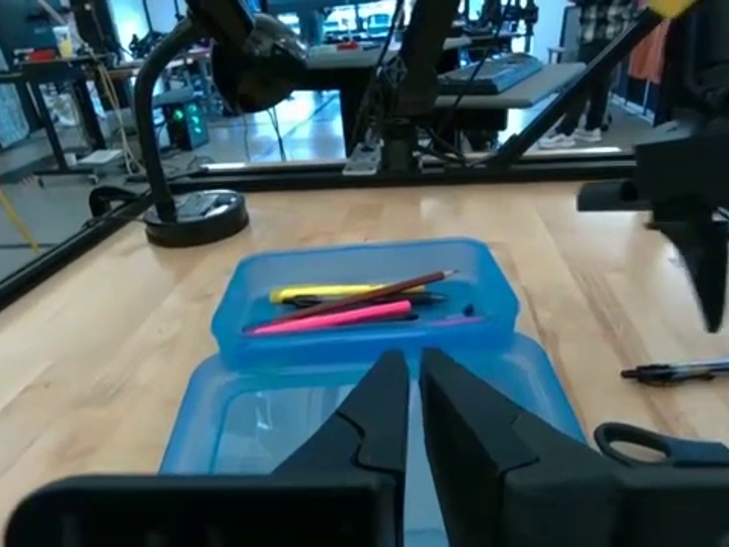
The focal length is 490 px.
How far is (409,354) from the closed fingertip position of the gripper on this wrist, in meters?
0.220

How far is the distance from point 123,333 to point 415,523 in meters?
0.306

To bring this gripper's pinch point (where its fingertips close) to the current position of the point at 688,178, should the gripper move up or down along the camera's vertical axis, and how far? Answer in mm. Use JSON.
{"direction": "up", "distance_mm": 69}

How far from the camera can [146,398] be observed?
1.125 ft

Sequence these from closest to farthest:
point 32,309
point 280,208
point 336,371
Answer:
point 336,371 < point 32,309 < point 280,208

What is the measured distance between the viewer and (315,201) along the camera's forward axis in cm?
69.6

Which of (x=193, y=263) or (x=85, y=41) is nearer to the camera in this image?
(x=193, y=263)

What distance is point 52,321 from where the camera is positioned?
1.488 ft

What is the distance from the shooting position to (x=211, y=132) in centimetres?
435.8

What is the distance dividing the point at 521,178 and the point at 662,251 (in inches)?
10.02

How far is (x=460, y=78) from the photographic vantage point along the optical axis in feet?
3.179

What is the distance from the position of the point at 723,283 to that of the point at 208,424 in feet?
1.069

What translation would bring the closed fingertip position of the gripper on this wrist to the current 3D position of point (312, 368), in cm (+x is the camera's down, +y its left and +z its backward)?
(4.4, 4.5, -22.5)

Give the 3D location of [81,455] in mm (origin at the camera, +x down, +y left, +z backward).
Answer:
(113, 176, -300)

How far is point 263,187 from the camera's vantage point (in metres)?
0.759

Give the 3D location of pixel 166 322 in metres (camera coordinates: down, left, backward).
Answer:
(0.044, 0.175, -0.433)

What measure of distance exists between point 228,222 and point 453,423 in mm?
563

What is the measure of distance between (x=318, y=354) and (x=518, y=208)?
375 mm

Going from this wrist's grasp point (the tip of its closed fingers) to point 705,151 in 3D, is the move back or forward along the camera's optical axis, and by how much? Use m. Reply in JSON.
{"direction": "forward", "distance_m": 0.134}

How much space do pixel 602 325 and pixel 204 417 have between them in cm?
29.3

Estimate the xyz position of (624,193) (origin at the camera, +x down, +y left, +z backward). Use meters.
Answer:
(-0.053, -0.172, -0.326)

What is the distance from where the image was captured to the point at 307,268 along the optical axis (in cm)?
44.5

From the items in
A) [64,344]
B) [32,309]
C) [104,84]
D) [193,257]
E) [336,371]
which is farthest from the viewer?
[104,84]

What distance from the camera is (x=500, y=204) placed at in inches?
24.45

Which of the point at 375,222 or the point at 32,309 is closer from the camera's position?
the point at 32,309

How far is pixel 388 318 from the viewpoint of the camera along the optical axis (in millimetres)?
388

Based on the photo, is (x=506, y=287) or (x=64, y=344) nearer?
(x=506, y=287)
